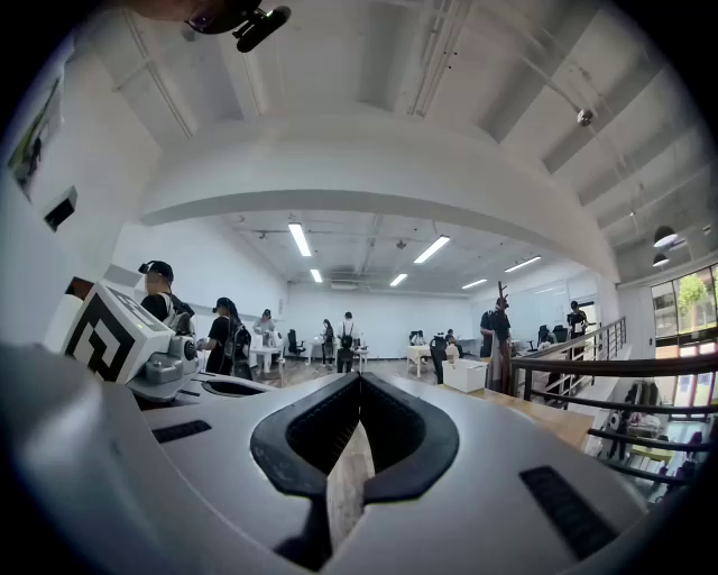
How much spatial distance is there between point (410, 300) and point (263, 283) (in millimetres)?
4619

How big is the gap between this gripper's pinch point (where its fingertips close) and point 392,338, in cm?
564.6

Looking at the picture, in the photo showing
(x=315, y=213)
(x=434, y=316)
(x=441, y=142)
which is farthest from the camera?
(x=434, y=316)

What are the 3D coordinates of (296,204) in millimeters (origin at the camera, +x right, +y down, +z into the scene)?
(-468, -620, 1104)

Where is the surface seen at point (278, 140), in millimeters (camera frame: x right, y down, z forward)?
(-677, -1227, 1034)

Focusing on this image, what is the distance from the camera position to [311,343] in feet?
17.26

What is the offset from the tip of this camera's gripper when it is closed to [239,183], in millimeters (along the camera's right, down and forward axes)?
(-866, -819, 830)

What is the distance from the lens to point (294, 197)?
1.03 meters

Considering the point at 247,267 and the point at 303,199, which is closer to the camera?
the point at 303,199

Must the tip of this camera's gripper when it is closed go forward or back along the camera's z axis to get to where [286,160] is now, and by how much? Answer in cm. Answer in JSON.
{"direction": "forward", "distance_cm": 89.6}

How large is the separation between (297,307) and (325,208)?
4.86 metres

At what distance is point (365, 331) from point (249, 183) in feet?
16.58

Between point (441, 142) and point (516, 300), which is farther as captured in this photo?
point (516, 300)

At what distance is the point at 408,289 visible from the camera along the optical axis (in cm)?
546.8

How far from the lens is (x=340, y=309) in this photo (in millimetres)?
5546

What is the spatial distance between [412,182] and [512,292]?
521.4cm

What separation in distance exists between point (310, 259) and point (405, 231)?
8.829 ft

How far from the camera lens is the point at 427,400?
6.9 cm

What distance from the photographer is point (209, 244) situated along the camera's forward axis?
220.8 cm

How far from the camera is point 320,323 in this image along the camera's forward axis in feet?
17.88

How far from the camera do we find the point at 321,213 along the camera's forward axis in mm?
2893

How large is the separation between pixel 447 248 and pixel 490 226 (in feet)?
9.73

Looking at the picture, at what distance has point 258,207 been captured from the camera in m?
1.08

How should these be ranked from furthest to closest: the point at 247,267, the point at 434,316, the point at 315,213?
the point at 434,316 > the point at 247,267 > the point at 315,213

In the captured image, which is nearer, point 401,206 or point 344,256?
point 401,206

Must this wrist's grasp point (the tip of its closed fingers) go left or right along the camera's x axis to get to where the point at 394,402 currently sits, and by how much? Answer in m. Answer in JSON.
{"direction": "right", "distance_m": 0.024}

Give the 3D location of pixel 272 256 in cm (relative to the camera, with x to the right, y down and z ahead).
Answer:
(-243.2, -92.2, 424.3)
